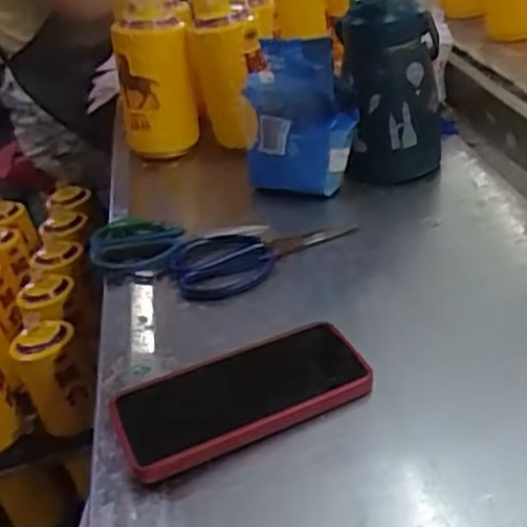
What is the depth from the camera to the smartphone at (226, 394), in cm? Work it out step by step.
Edge pixels: (120, 445), (354, 347)
True size across the view: about 17.6 cm
Size in the image = sqrt((354 - 120)^2 + (445 - 347)^2) = 254 px
Focal length: about 710 px
Depth = focal length * true size / size in the image = 710 * 17.6 / 254 = 49.2 cm
